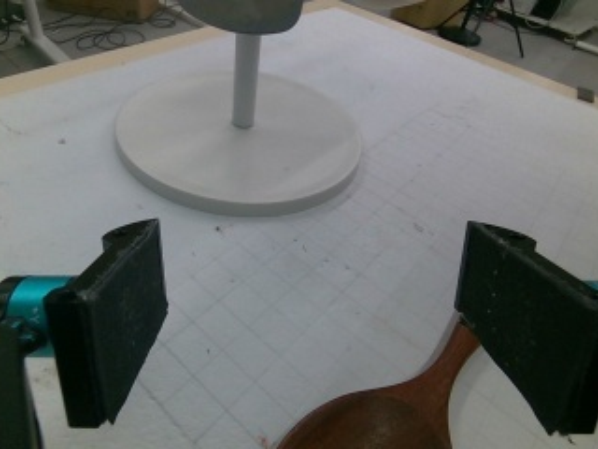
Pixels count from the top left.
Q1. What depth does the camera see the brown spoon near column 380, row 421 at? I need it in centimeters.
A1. The brown spoon near column 380, row 421 sits about 18.7 cm away.

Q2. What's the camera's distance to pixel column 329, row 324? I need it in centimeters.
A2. Pixel column 329, row 324 sits about 23.3 cm away.

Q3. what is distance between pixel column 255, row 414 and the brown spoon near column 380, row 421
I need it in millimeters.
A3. About 58 mm, straight-line.

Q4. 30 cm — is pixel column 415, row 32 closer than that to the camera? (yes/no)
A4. No.

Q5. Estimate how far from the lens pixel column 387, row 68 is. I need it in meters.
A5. Pixel column 387, row 68 sits about 0.515 m away.

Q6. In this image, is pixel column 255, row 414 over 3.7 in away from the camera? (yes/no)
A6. Yes.

